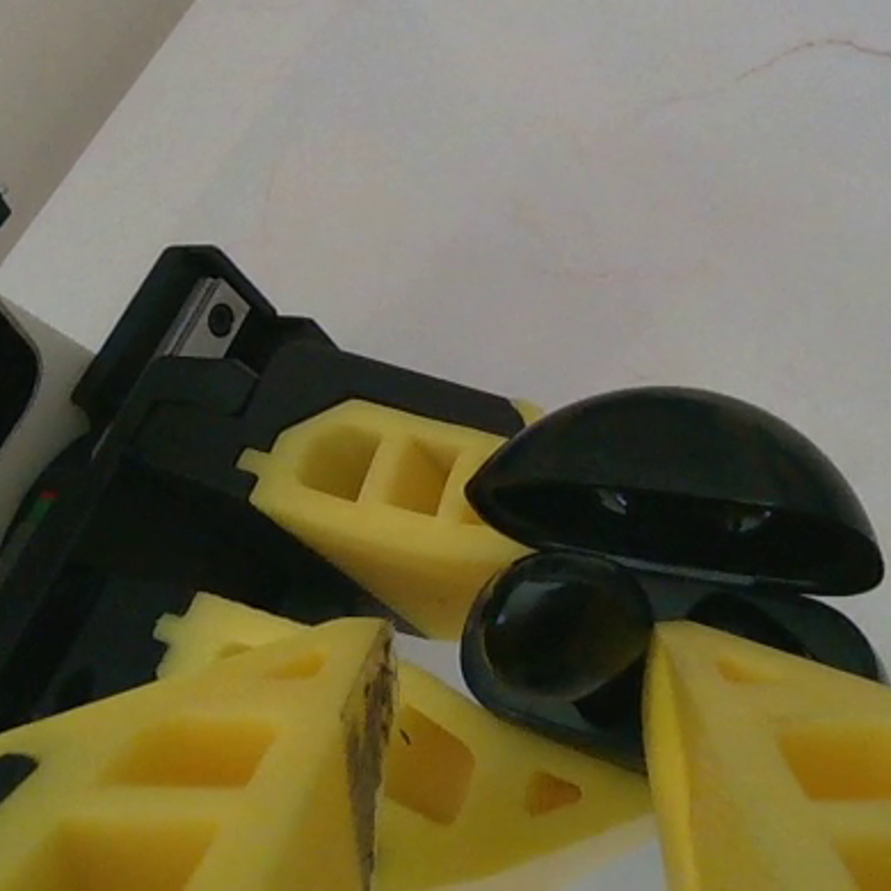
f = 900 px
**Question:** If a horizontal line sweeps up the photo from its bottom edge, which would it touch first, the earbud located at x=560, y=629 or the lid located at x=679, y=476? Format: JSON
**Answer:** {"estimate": "the earbud"}

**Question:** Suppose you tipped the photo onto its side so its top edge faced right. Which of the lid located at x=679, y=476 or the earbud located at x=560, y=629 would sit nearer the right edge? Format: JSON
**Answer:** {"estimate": "the lid"}

